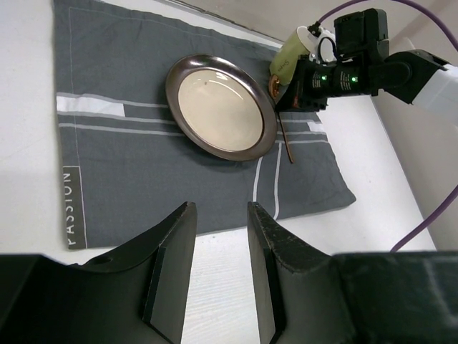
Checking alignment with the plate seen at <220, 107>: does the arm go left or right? left
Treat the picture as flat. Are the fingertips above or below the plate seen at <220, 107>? below
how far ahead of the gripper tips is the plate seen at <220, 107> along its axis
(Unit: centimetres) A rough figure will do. 34 cm
